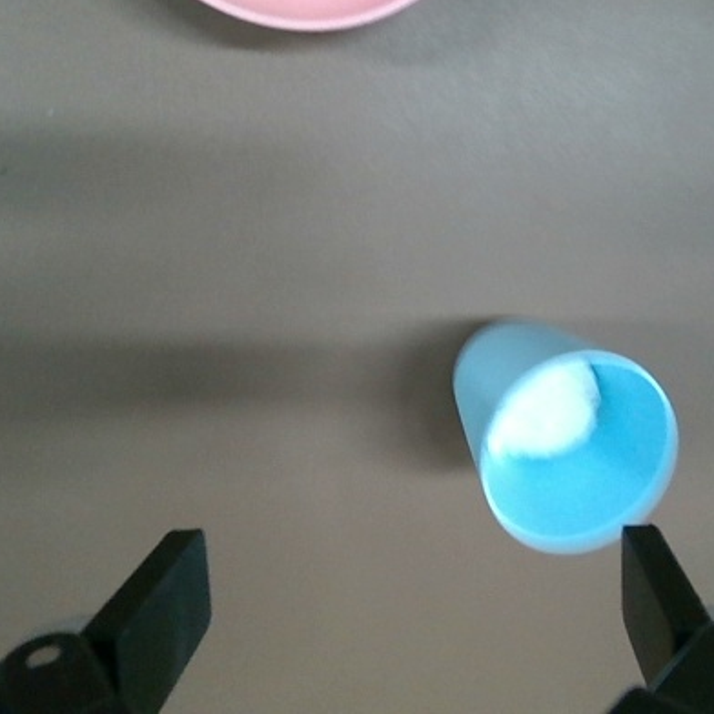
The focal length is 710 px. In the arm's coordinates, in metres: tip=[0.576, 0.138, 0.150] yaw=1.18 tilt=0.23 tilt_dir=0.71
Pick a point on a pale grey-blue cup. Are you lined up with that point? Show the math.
Pale grey-blue cup: at (567, 438)
Going straight down, the gripper lands at: (365, 344)
Gap right in the image ≈ 0.086 m
Gap up in the image ≈ -0.044 m
Image right, in the arm's axes = (cos(yaw), sin(yaw)) = (cos(1.18), sin(1.18)) = (0.381, 0.925)
Image up, in the arm's axes = (-sin(yaw), cos(yaw)) = (-0.925, 0.381)
Move = gap right × image right + gap up × image up = 0.086 × (0.381, 0.925) + (-0.044) × (-0.925, 0.381) = (0.073, 0.063) m
Target = tip + move = (0.576, 0.138) + (0.073, 0.063) = (0.649, 0.201) m
Length of the move = √(0.073² + 0.063²) = 0.096 m
Lined up (within 0.02 m)? 0.096 ≥ 0.02, so no
